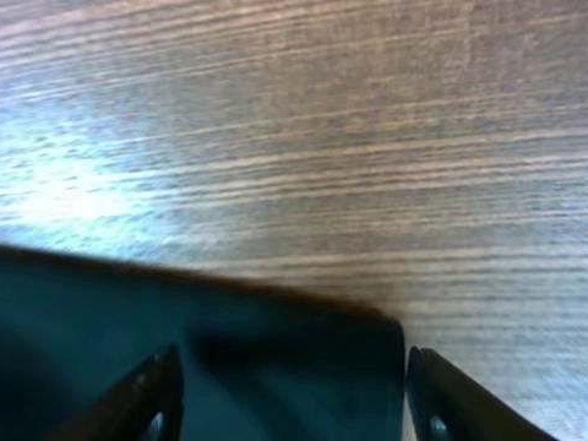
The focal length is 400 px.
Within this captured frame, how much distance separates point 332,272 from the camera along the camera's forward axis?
10.4cm

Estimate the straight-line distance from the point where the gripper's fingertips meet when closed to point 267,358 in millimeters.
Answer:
14

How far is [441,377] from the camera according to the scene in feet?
0.245

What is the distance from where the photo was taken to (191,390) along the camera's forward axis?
0.110 m

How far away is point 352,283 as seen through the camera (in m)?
0.104

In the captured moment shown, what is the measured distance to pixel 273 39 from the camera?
0.325 feet

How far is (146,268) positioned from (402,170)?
0.244 ft

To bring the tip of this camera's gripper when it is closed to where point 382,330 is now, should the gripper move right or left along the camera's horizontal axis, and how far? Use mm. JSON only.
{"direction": "right", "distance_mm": 21}

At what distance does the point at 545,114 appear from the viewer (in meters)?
0.091

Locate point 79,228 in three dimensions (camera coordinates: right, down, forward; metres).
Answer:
(-0.061, 0.002, 0.114)

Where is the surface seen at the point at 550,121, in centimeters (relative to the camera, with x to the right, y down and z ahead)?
(6.1, -2.3, 9.1)

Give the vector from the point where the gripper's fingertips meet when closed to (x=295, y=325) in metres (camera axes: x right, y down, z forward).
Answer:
(-0.002, -0.007, 0.009)

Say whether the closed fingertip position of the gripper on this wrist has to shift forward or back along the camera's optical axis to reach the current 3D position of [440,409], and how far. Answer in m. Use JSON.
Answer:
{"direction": "back", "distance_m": 0.020}

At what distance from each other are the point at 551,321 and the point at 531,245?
0.020 m

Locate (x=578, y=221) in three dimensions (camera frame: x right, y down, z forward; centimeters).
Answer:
(6.8, 0.0, 9.3)

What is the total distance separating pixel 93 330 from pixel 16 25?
3.42 inches

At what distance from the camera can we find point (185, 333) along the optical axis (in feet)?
0.355

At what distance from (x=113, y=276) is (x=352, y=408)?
0.074 metres

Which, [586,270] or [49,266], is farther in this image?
[49,266]

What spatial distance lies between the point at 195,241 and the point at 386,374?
6.1 cm

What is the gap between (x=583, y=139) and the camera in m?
0.091

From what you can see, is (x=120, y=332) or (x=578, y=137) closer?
(x=578, y=137)

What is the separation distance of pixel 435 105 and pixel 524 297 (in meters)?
0.052

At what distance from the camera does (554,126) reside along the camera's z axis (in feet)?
0.300
